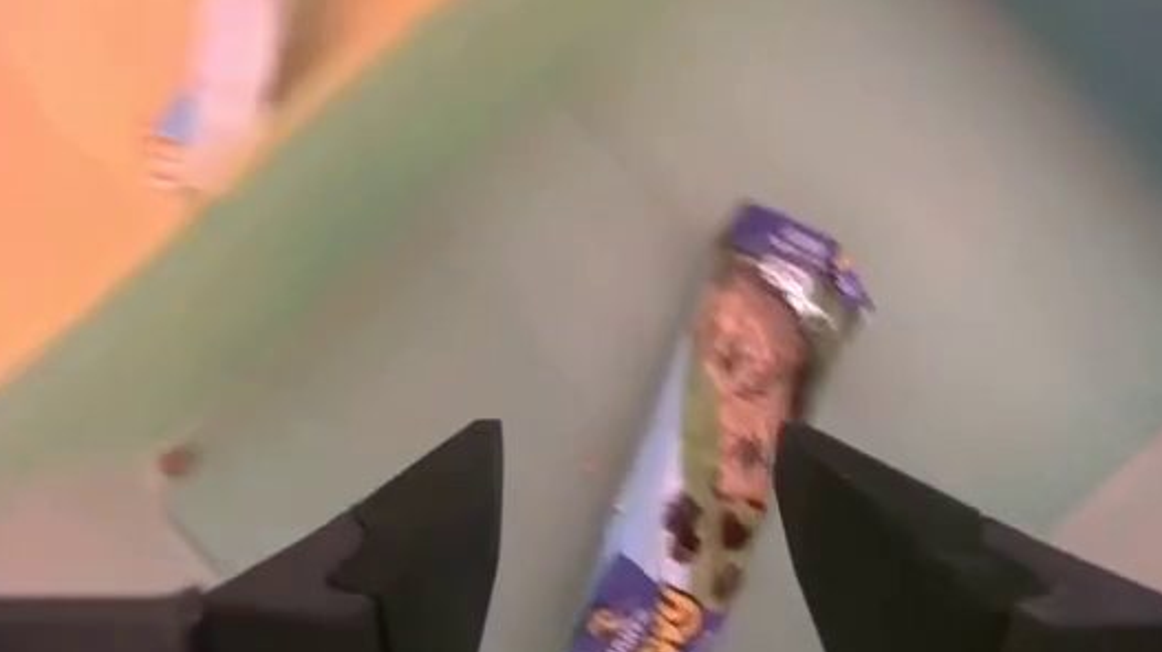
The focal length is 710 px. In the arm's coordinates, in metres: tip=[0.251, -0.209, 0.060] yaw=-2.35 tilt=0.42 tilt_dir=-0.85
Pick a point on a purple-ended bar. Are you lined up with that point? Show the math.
Purple-ended bar: at (717, 490)
Going straight down, the gripper lands at: (605, 444)
Offset right in the image: about 0.024 m
Offset up in the image: about -0.009 m
Image right, in the arm's axes = (cos(yaw), sin(yaw)) = (cos(-2.35), sin(-2.35)) = (-0.703, -0.711)
Image up, in the arm's axes = (-sin(yaw), cos(yaw)) = (0.711, -0.703)
Move = offset right * image right + offset up * image up = 0.024 * (-0.703, -0.711) + (-0.009) * (0.711, -0.703) = (-0.023, -0.011) m
Goal = tip + move = (0.251, -0.209) + (-0.023, -0.011) = (0.228, -0.220) m
Length of the move = sqrt((-0.023)^2 + (-0.011)^2) = 0.025 m
Lined up (within 0.02 m)? 0.025 >= 0.02, so no
